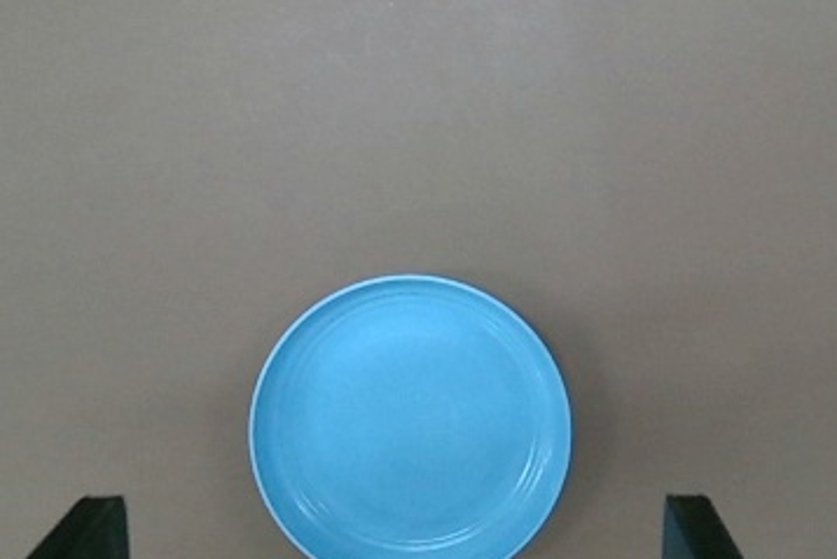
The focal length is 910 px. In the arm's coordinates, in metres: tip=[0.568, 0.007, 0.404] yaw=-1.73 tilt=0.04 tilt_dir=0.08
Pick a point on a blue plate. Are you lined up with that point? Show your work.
Blue plate: pixel (410, 405)
Spot straight below the gripper: (447, 235)
Gap right in the image ≈ -0.025 m
Gap up in the image ≈ -0.106 m
Image right, in the arm's axes = (cos(yaw), sin(yaw)) = (cos(-1.73), sin(-1.73)) = (-0.159, -0.987)
Image up, in the arm's axes = (-sin(yaw), cos(yaw)) = (0.987, -0.159)
Move = gap right * image right + gap up * image up = -0.025 * (-0.159, -0.987) + (-0.106) * (0.987, -0.159) = (-0.101, 0.042) m
New position = tip + move = (0.568, 0.007) + (-0.101, 0.042) = (0.467, 0.049) m
Length of the move = sqrt((-0.101)^2 + 0.042^2) = 0.109 m
Lined up (within 0.02 m)? 0.109 >= 0.02, so no
